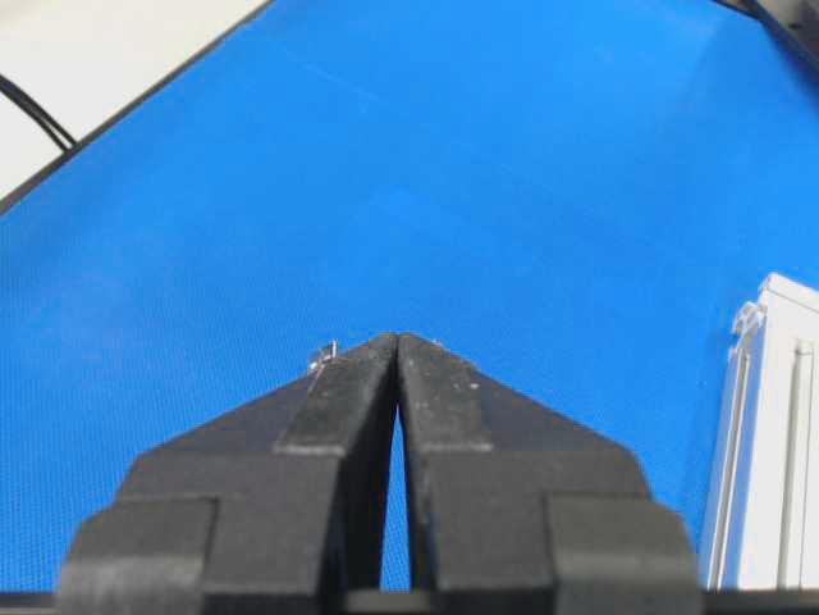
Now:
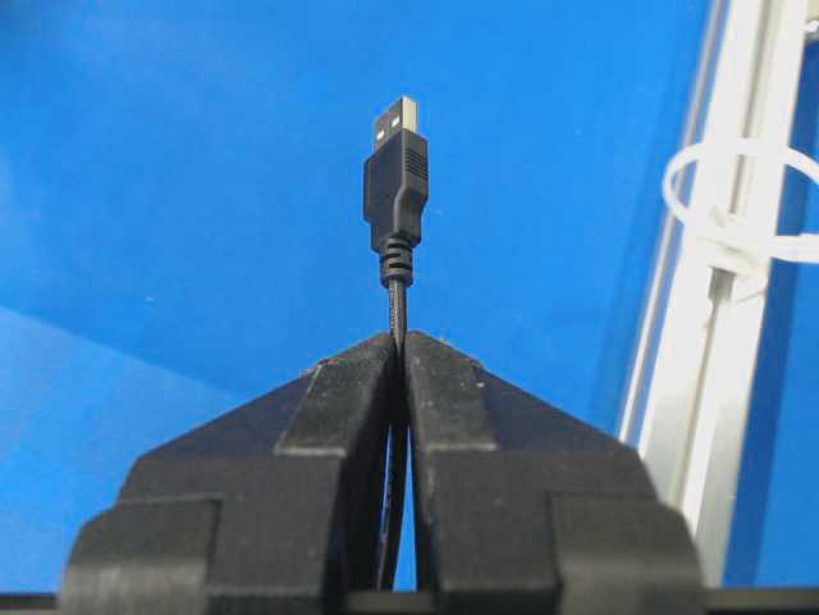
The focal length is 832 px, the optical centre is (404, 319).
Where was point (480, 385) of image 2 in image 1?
on the gripper
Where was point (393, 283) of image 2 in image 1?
out of view
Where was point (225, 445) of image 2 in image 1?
on the gripper
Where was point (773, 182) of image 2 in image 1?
out of view
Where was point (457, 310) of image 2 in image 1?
out of view
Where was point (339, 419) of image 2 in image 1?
on the gripper
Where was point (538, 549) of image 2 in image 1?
on the gripper
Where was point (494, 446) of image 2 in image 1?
on the gripper
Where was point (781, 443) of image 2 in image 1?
out of view
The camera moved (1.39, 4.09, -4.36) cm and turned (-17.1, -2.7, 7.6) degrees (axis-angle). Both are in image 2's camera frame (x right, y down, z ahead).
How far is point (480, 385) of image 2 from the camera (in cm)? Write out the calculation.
Match in image 1: it moves with the camera, so can't triangulate
Estimated depth ≈ 12.0 cm
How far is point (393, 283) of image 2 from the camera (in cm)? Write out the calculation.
Match in image 1: out of view, so can't triangulate
Estimated depth ≈ 14.9 cm
